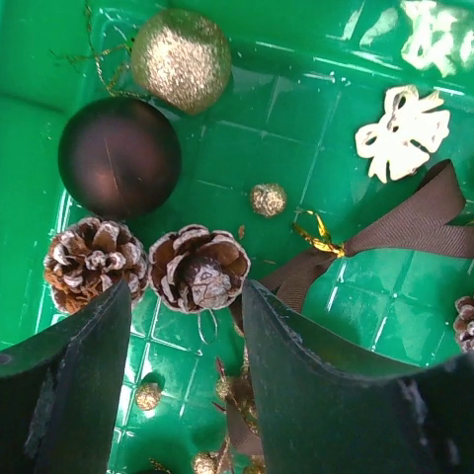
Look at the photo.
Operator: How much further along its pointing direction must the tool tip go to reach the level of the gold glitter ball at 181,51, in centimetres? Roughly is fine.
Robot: 5
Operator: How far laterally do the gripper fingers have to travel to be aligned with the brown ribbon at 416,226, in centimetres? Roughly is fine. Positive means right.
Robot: 9
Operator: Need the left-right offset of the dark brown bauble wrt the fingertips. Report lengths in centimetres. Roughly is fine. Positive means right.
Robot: -2
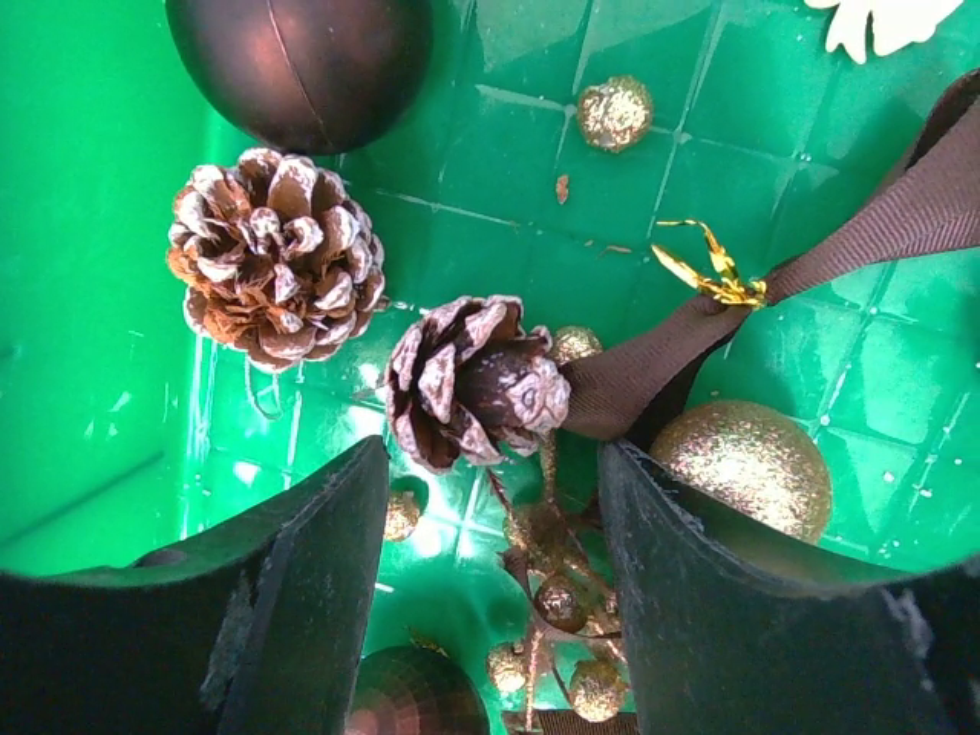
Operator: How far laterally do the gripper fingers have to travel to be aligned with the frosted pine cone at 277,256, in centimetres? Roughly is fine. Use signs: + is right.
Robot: -4
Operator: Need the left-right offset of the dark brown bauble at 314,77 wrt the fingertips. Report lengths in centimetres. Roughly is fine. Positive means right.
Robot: -3
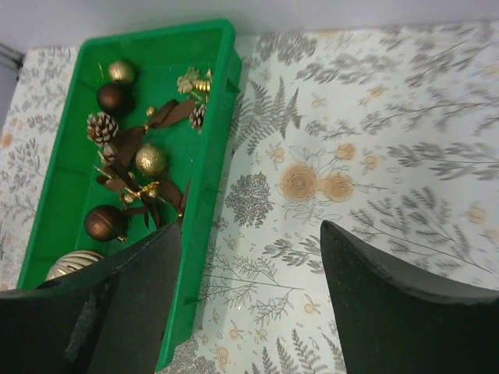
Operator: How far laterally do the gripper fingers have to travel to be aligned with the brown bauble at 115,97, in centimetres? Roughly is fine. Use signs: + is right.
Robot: -18
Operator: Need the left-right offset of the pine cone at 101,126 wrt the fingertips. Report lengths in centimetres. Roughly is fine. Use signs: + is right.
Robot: -20
